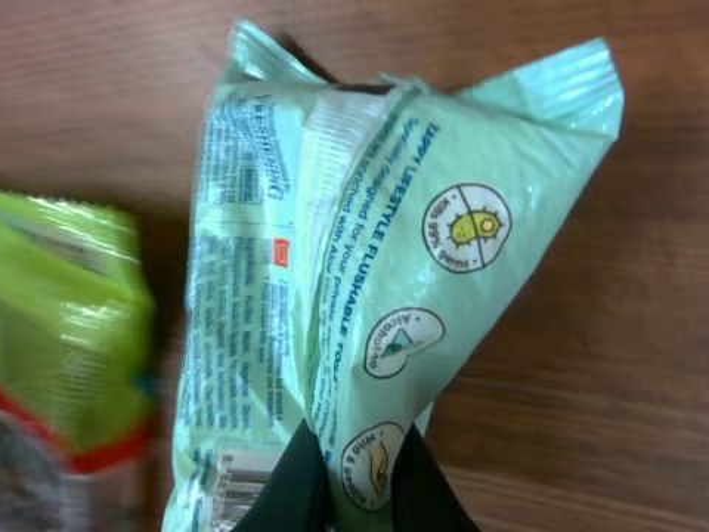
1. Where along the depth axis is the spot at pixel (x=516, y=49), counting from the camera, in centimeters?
9.4 centimeters
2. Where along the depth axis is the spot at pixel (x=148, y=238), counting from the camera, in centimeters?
14.0 centimeters
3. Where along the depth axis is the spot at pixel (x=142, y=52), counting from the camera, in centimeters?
12.7 centimeters
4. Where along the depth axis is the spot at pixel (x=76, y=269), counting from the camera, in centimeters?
13.0 centimeters
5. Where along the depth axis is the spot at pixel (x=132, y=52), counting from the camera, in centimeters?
12.8 centimeters
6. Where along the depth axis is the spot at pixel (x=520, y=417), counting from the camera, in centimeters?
11.0 centimeters
